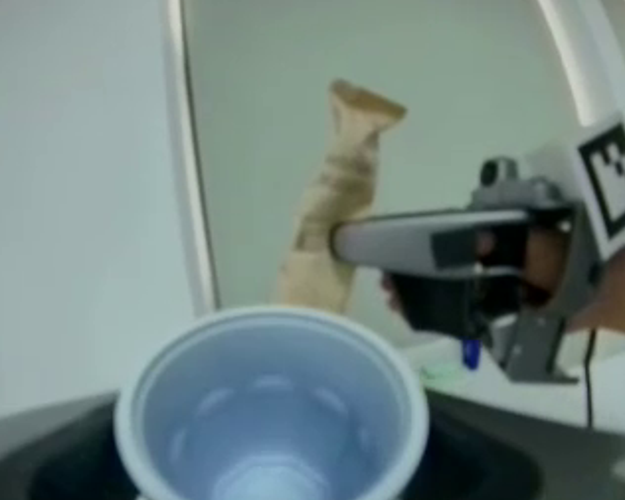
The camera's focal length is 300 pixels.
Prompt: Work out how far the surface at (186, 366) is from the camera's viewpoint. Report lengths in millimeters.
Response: Around 92 millimeters

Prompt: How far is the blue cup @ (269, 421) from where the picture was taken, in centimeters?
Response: Around 10.5 centimeters

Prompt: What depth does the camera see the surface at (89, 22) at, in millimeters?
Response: Around 562 millimeters

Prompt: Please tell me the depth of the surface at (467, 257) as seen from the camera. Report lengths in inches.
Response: Around 5.4 inches

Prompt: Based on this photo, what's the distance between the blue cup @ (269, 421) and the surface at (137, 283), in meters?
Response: Around 0.659 meters

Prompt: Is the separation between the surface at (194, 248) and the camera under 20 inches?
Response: No

